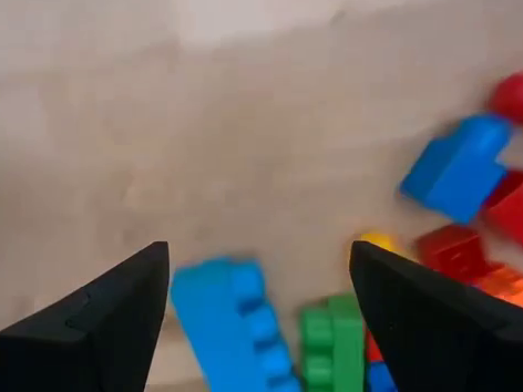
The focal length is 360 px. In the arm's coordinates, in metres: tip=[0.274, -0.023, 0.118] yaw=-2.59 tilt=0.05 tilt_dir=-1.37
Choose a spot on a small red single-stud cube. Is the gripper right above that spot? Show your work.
Small red single-stud cube: pixel (450, 249)
Spot straight below the gripper: (236, 167)
Offset right in the image ~ 0.134 m
Offset up in the image ~ -0.049 m
Image right, in the arm's axes = (cos(yaw), sin(yaw)) = (cos(-2.59), sin(-2.59)) = (-0.852, -0.524)
Image up, in the arm's axes = (-sin(yaw), cos(yaw)) = (0.524, -0.852)
Move = offset right * image right + offset up * image up = 0.134 * (-0.852, -0.524) + (-0.049) * (0.524, -0.852) = (-0.140, -0.028) m
Target = tip + move = (0.274, -0.023) + (-0.140, -0.028) = (0.134, -0.051) m
Distance to move = sqrt((-0.140)**2 + (-0.028)**2) = 0.143 m
Lined up (within 0.02 m)? 0.143 >= 0.02, so no
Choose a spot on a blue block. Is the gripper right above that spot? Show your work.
Blue block: pixel (224, 308)
Spot straight below the gripper: (236, 167)
Offset right in the image ~ -0.009 m
Offset up in the image ~ -0.087 m
Image right, in the arm's axes = (cos(yaw), sin(yaw)) = (cos(-2.59), sin(-2.59)) = (-0.852, -0.524)
Image up, in the arm's axes = (-sin(yaw), cos(yaw)) = (0.524, -0.852)
Move = offset right * image right + offset up * image up = -0.009 * (-0.852, -0.524) + (-0.087) * (0.524, -0.852) = (-0.038, 0.079) m
Target = tip + move = (0.274, -0.023) + (-0.038, 0.079) = (0.236, 0.056) m
Distance to move = sqrt((-0.038)**2 + 0.079**2) = 0.088 m
Lined up (within 0.02 m)? 0.088 >= 0.02, so no
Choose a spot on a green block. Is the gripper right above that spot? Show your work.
Green block: pixel (329, 321)
Spot straight below the gripper: (236, 167)
Offset right in the image ~ 0.061 m
Offset up in the image ~ -0.097 m
Image right, in the arm's axes = (cos(yaw), sin(yaw)) = (cos(-2.59), sin(-2.59)) = (-0.852, -0.524)
Image up, in the arm's axes = (-sin(yaw), cos(yaw)) = (0.524, -0.852)
Move = offset right * image right + offset up * image up = 0.061 * (-0.852, -0.524) + (-0.097) * (0.524, -0.852) = (-0.103, 0.051) m
Target = tip + move = (0.274, -0.023) + (-0.103, 0.051) = (0.171, 0.028) m
Distance to move = sqrt((-0.103)**2 + 0.051**2) = 0.115 m
Lined up (within 0.02 m)? 0.115 >= 0.02, so no
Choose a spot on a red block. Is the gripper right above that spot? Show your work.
Red block: pixel (522, 210)
Spot straight below the gripper: (236, 167)
Offset right in the image ~ 0.167 m
Offset up in the image ~ -0.019 m
Image right, in the arm's axes = (cos(yaw), sin(yaw)) = (cos(-2.59), sin(-2.59)) = (-0.852, -0.524)
Image up, in the arm's axes = (-sin(yaw), cos(yaw)) = (0.524, -0.852)
Move = offset right * image right + offset up * image up = 0.167 * (-0.852, -0.524) + (-0.019) * (0.524, -0.852) = (-0.152, -0.071) m
Target = tip + move = (0.274, -0.023) + (-0.152, -0.071) = (0.122, -0.094) m
Distance to move = sqrt((-0.152)**2 + (-0.071)**2) = 0.168 m
Lined up (within 0.02 m)? 0.168 >= 0.02, so no
